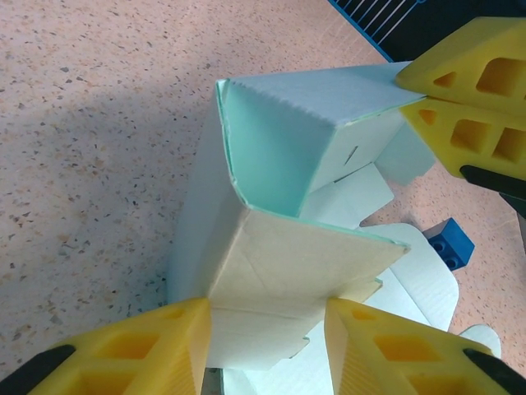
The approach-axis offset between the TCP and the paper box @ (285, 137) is 1.1 centimeters.
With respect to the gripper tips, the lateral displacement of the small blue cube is 14.8 centimeters right.
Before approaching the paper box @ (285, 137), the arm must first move 0.4 centimeters right and 5.0 centimeters up.
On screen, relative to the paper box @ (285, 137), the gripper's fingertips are lower.
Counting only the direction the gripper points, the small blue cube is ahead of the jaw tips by 15.1 centimeters.
